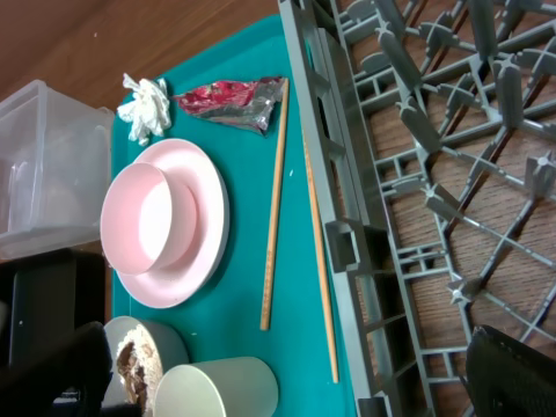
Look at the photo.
gripper move toward the grey dish rack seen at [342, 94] (centimeters; positive means right and down and forward) = (4, -3, 22)
planar fingertip move to the white cup seen at [226, 387] (centimeters; positive means right and down) = (-4, 16)
the white tissue left or right of hand = left
end effector to the white tissue axial (centimeters) = 38
approach-axis distance from the fingertips to the white cup seen at [226, 387] (centimeters) = 12
